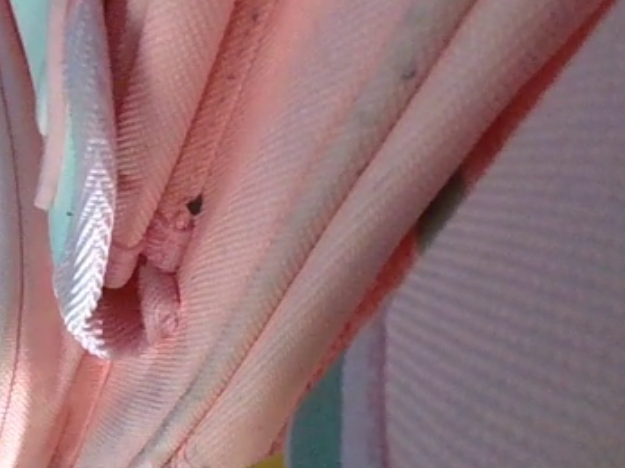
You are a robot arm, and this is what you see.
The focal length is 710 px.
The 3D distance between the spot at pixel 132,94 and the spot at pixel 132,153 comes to 1.0 cm.
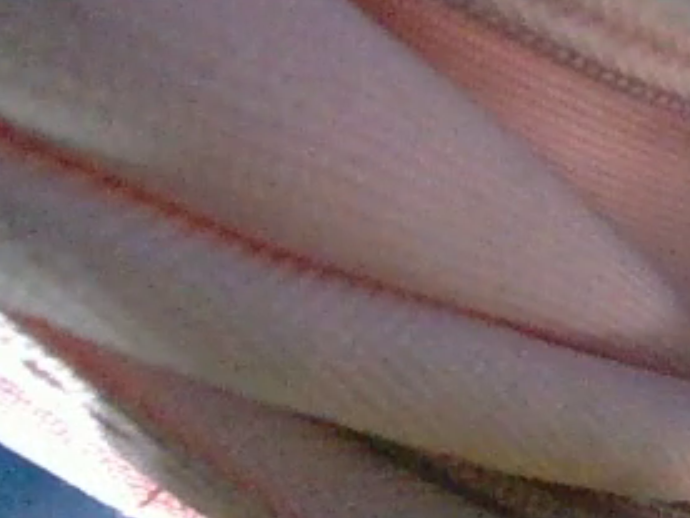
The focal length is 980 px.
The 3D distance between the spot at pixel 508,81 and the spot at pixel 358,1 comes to 1.2 cm.
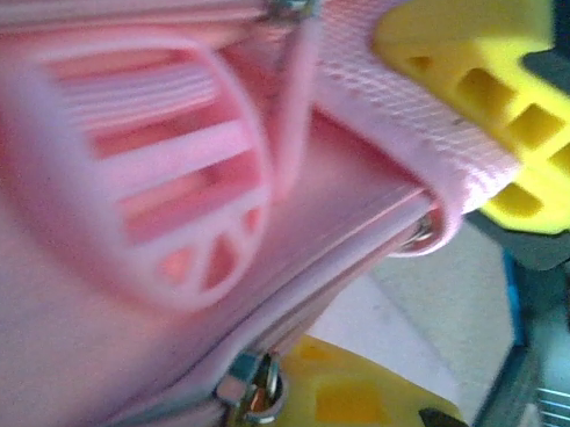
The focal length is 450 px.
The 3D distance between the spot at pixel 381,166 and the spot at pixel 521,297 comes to 59.4 cm.
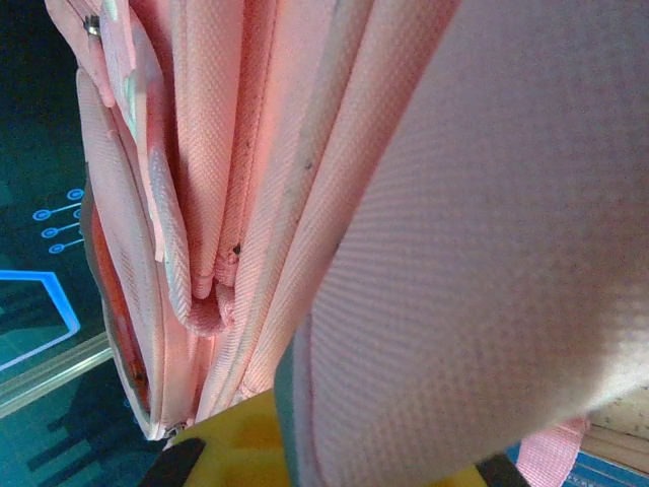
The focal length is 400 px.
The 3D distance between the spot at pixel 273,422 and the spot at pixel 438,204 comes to 4.7 cm.
